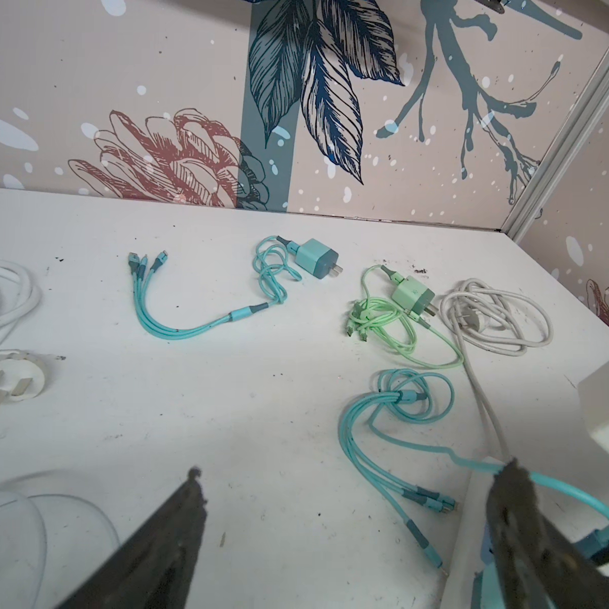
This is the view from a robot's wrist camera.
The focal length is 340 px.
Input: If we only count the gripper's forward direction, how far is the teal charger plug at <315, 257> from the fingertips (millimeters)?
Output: approximately 365 millimeters
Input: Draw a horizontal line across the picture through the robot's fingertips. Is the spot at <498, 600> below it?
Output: yes
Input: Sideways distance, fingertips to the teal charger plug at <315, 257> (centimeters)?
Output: left 3.0 centimeters
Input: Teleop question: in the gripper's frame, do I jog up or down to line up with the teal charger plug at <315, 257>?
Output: down
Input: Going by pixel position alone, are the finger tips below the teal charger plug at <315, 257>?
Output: yes
